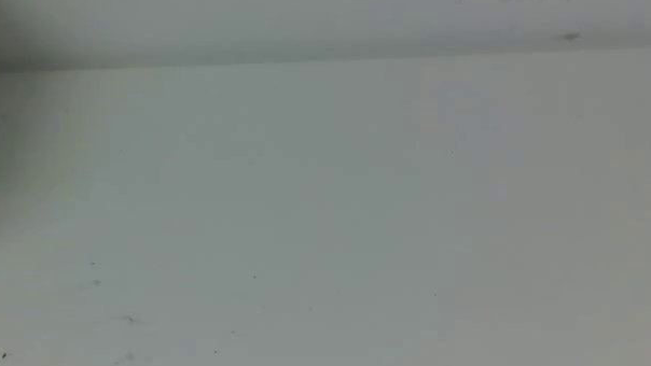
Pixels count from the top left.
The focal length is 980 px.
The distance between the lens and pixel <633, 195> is 46.5 centimeters.
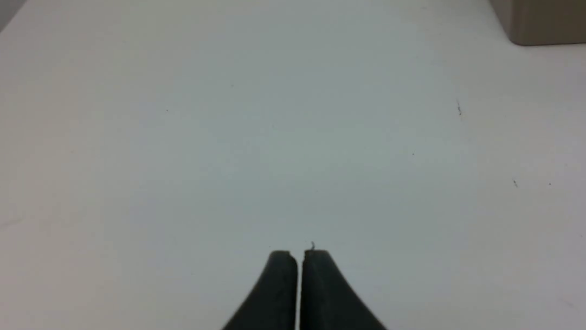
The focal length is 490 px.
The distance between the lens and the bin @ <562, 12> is 34.2 centimeters.
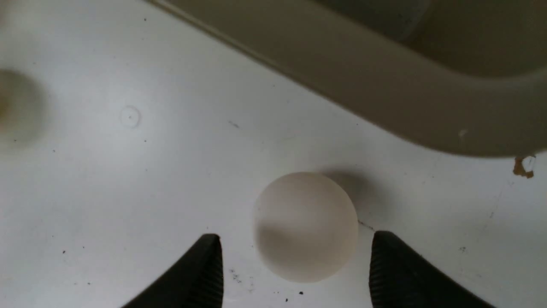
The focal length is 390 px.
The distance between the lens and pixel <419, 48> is 15.7 centimeters.
